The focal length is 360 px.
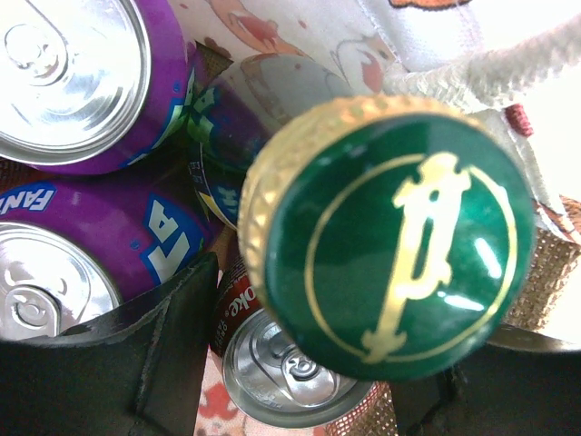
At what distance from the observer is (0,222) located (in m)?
0.09

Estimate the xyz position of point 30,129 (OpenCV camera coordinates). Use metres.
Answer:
(-0.064, -0.022, 0.085)

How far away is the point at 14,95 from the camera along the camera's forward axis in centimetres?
8.2

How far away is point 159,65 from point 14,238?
2.33 inches

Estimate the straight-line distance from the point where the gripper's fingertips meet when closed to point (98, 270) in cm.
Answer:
7.6

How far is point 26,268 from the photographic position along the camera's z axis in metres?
0.10

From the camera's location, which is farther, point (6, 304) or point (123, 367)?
point (6, 304)

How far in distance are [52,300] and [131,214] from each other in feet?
0.10

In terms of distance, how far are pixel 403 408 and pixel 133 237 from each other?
0.09m

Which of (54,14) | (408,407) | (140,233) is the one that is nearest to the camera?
(408,407)

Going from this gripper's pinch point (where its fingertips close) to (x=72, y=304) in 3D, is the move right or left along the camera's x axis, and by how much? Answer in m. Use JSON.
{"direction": "left", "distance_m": 0.064}

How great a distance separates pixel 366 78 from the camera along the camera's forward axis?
7.88 inches

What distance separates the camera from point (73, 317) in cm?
10.0

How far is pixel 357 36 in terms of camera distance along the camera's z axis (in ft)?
0.63

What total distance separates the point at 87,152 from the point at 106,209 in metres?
0.02

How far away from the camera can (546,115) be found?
219 mm

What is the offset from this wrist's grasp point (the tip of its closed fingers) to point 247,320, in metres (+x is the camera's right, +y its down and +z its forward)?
(-0.013, 0.007, -0.058)

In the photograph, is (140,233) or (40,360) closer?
(40,360)

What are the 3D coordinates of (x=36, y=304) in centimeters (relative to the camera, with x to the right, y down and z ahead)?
(-7.2, 2.4, 9.8)

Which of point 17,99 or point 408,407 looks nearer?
point 408,407

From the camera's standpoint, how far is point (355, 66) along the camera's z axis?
0.20 metres

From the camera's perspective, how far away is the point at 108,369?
3.6 cm

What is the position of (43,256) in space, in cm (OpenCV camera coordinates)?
(-6.8, 1.0, 9.4)

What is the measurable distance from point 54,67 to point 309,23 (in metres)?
0.14

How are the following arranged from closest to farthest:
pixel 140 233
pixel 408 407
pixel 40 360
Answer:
pixel 40 360 < pixel 408 407 < pixel 140 233
